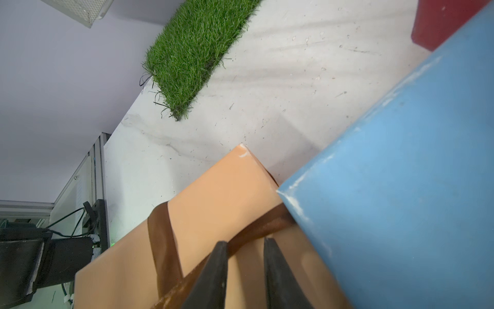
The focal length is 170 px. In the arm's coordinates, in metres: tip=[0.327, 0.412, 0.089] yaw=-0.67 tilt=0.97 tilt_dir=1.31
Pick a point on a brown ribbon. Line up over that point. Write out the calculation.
Brown ribbon: at (276, 219)
Going straight down, the gripper lands at: (250, 248)
Error right in the picture ~ 0.018 m
Error up in the picture ~ 0.014 m
Picture right, in the arm's axes = (cos(yaw), sin(yaw)) = (cos(-0.67), sin(-0.67)) = (0.784, -0.621)
Picture up, in the arm's axes = (-sin(yaw), cos(yaw)) = (0.621, 0.784)
Move = error right * picture right + error up * picture up = 0.018 * (0.784, -0.621) + 0.014 * (0.621, 0.784) = (0.023, 0.000) m
Target = tip + move = (0.327, 0.412) + (0.023, 0.000) = (0.350, 0.412) m
Distance to move = sqrt(0.023**2 + 0.000**2) = 0.023 m
Lined up to begin with (within 0.02 m)? 0.023 >= 0.02, so no
